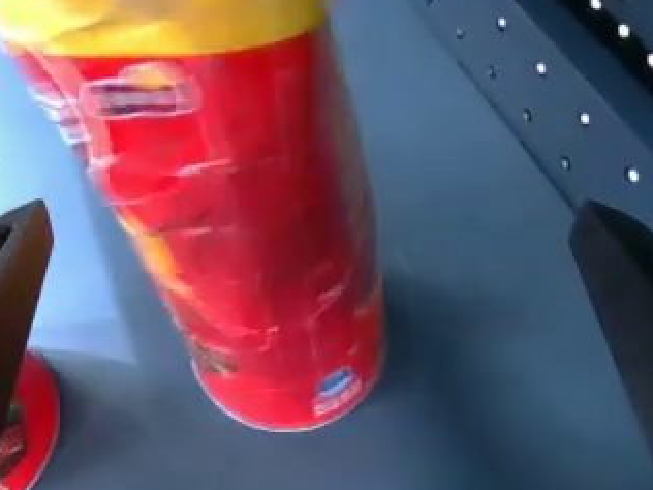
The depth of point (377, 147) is 28.6 cm.
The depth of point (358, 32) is 31.8 cm.
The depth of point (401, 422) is 23.0 cm.
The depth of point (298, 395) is 18.8 cm.
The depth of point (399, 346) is 24.3 cm.
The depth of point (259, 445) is 22.5 cm.
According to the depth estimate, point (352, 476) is 22.1 cm from the camera.
